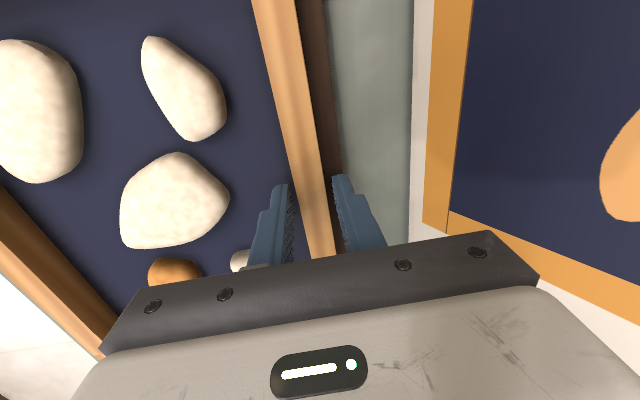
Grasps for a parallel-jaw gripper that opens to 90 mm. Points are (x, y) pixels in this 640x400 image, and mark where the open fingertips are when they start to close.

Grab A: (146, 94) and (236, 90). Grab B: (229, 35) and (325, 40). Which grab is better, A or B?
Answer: A

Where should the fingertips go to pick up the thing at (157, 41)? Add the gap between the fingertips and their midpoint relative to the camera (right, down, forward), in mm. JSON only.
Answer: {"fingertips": [[148, 110], [232, 67]], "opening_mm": 54, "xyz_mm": [-71, -60, 136]}

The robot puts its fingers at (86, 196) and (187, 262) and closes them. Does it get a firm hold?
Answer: No

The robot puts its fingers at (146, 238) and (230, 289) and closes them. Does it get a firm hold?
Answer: No

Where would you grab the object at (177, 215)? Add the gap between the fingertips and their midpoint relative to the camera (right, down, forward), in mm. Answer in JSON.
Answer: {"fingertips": [[114, 166], [214, 241]], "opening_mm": 77, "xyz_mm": [-102, 5, 171]}

